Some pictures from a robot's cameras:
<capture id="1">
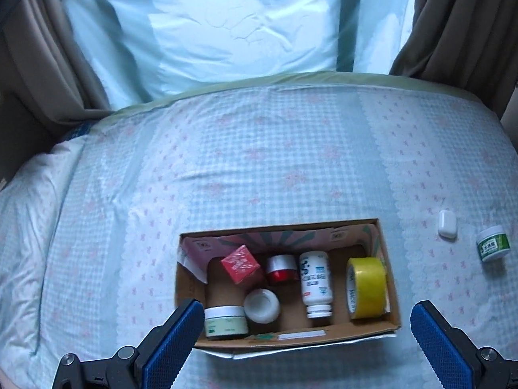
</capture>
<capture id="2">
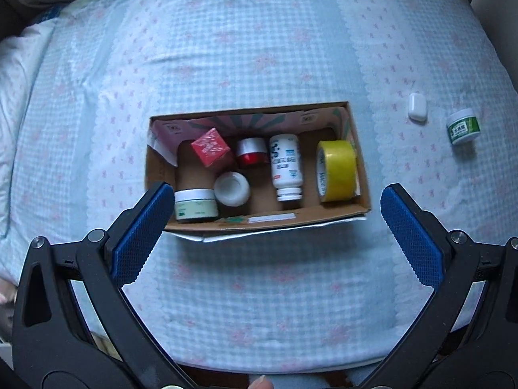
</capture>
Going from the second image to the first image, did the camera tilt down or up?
Up.
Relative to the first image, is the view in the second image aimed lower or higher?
Lower.
